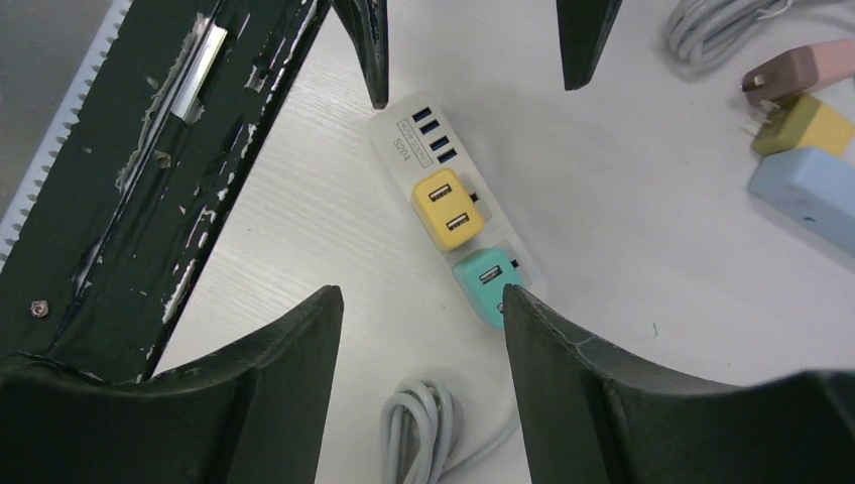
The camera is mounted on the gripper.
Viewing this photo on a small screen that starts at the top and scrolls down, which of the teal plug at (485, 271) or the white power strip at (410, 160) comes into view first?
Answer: the white power strip
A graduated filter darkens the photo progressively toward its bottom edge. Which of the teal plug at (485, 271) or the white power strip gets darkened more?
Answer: the teal plug
